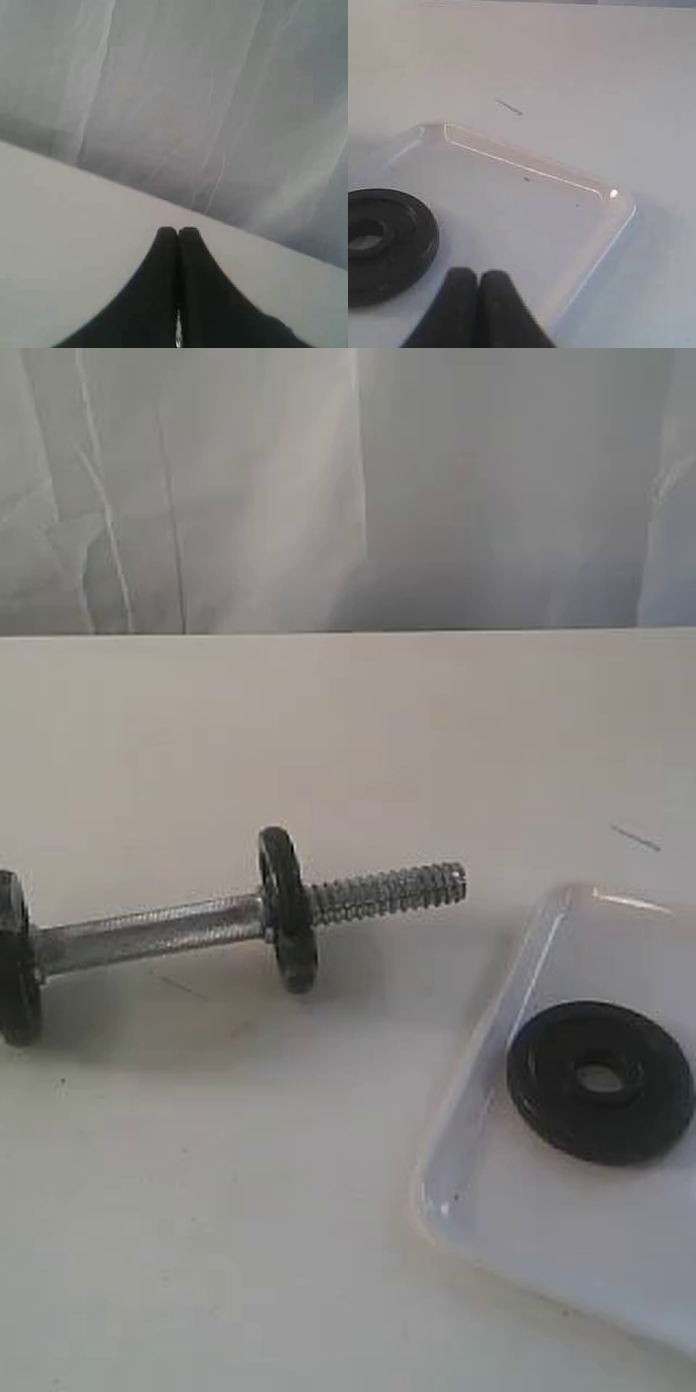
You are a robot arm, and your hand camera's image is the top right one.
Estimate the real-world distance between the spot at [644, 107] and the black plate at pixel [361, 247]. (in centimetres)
Measured point to point, the spot at [644, 107] and the black plate at pixel [361, 247] are 29 cm apart.
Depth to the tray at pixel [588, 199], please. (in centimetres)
Looking through the camera, the tray at pixel [588, 199] is about 40 cm away.
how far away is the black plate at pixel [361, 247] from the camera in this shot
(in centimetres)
As far as I can tell, the black plate at pixel [361, 247] is 36 cm from the camera.
